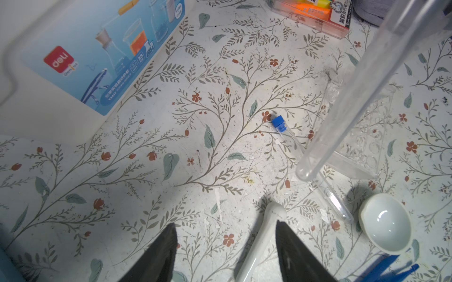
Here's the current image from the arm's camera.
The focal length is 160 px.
**Fill the blank with right or left so the sentence is correct for the camera view: 'The gripper is not to the ___ of the white pestle located at (275, 210).'**
Right.

**Using screen coordinates where y increases downward, is the dy needed to move a cursor from the blue lid located at (278, 121) to the white pestle located at (275, 210) negative or positive?**
Positive.

